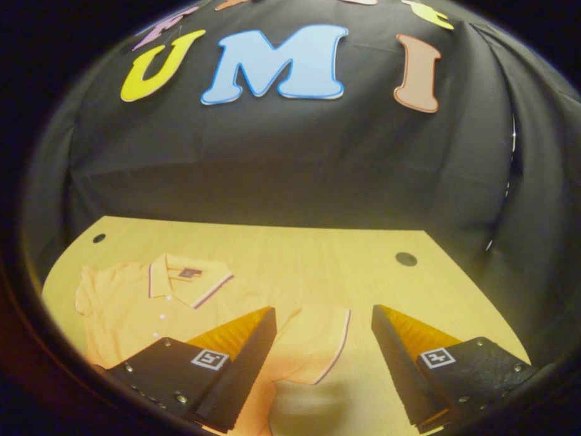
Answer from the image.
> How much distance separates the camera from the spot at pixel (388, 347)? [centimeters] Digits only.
8.7
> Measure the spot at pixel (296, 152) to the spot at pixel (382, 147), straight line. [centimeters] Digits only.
21.1
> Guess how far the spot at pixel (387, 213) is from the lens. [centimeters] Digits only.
50.3
